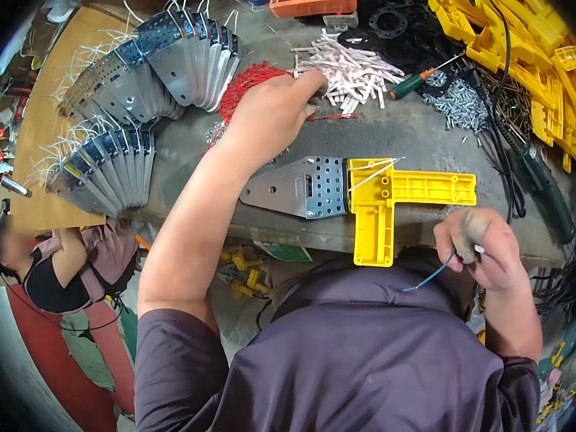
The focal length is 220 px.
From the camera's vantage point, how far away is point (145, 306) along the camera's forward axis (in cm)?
20.7

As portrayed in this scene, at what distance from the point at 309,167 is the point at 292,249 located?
12.9 centimetres

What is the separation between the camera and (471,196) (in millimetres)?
178

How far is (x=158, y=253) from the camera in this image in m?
0.221

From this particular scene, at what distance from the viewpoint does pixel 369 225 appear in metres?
0.243

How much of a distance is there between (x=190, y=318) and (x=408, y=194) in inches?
11.07

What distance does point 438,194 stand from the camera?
0.200 metres

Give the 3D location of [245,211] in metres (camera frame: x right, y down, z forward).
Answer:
(-0.056, -0.006, 0.287)

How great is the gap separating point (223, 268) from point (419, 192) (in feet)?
3.698

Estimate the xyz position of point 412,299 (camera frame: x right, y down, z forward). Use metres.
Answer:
(0.165, 0.110, 0.245)

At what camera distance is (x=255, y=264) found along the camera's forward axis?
42.92 inches

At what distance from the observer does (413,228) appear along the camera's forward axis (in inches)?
9.07

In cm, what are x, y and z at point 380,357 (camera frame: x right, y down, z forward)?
(8.0, 12.2, 15.0)

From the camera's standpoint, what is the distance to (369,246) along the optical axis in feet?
0.787

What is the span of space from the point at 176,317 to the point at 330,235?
8.04 inches

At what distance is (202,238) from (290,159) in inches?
5.61

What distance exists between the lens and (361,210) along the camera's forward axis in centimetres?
24.7
